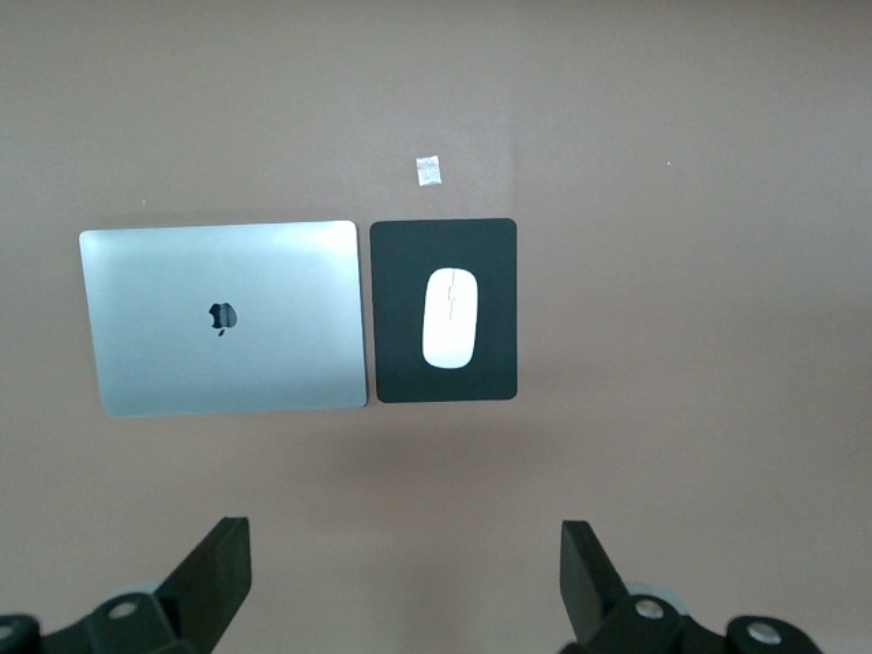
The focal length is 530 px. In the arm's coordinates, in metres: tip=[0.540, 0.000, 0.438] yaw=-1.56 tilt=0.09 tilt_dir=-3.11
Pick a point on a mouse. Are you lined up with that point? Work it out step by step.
Mouse: at (450, 318)
Going straight down, the gripper lands at: (430, 319)
Error right in the picture ≈ 0.023 m
Error up in the picture ≈ 0.002 m
Picture right, in the arm's axes = (cos(yaw), sin(yaw)) = (cos(-1.56), sin(-1.56)) = (0.011, -1.000)
Picture up, in the arm's axes = (-sin(yaw), cos(yaw)) = (1.000, 0.011)
Move = error right × picture right + error up × picture up = 0.023 × (0.011, -1.000) + 0.002 × (1.000, 0.011) = (0.002, -0.023) m
Target = tip + move = (0.540, 0.000) + (0.002, -0.023) = (0.542, -0.023) m
Distance to move = √(0.002² + (-0.023)²) = 0.023 m
Lined up (within 0.02 m)? 0.023 ≥ 0.02, so no
